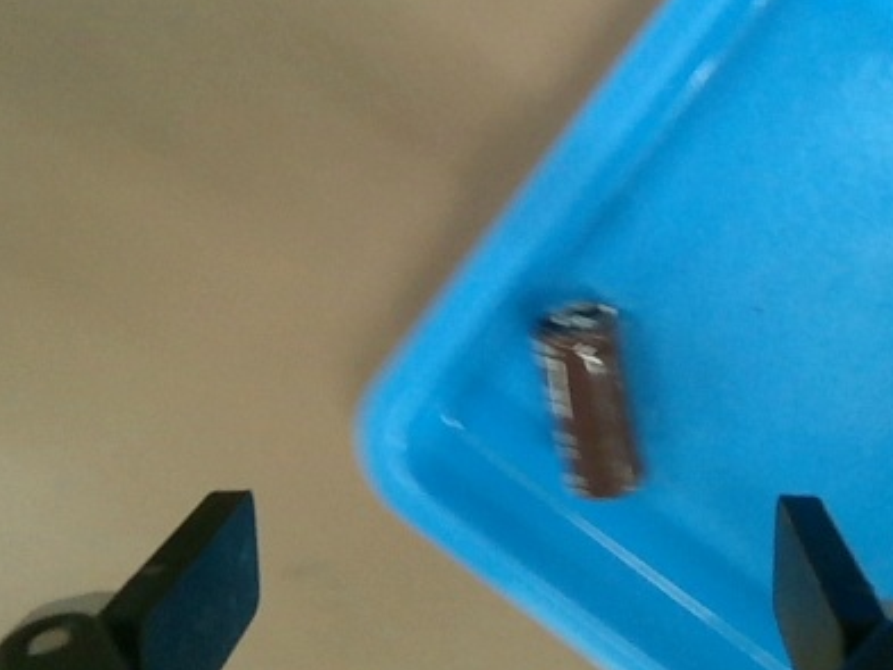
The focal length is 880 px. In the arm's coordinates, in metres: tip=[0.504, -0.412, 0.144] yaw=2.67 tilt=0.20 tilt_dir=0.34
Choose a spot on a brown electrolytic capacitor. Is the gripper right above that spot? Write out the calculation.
Brown electrolytic capacitor: at (587, 396)
Spot straight below the gripper: (595, 304)
Error right in the picture ≈ -0.001 m
Error up in the picture ≈ -0.024 m
Picture right, in the arm's axes = (cos(yaw), sin(yaw)) = (cos(2.67), sin(2.67)) = (-0.891, 0.454)
Picture up, in the arm's axes = (-sin(yaw), cos(yaw)) = (-0.454, -0.891)
Move = error right × picture right + error up × picture up = -0.001 × (-0.891, 0.454) + (-0.024) × (-0.454, -0.891) = (0.012, 0.021) m
Target = tip + move = (0.504, -0.412) + (0.012, 0.021) = (0.516, -0.391) m
Length of the move = √(0.012² + 0.021²) = 0.024 m
Lined up (within 0.02 m)? 0.024 ≥ 0.02, so no
